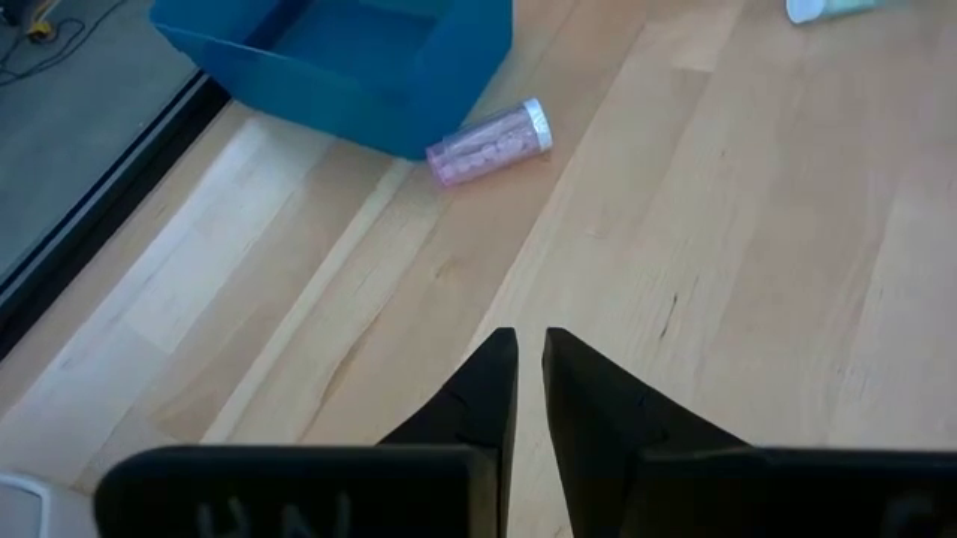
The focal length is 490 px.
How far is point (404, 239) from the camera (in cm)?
25.2
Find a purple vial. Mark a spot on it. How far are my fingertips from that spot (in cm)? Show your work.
Where the fingertips would meet: pixel (527, 359), depth ~ 11.0 cm
Purple vial: pixel (489, 142), depth ~ 24.6 cm
Forward = object depth - fingertip depth = 24.6 - 11.0 = 13.6 cm
Right of the fingertips ~ -0.7 cm
Down from the fingertips ~ -8.6 cm
Distance = sqrt(forward**2 + right**2 + down**2) = sqrt(13.6**2 + (-0.7)**2 + (-8.6)**2) = 16.1 cm
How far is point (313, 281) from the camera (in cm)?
25.0
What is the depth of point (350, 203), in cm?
27.0
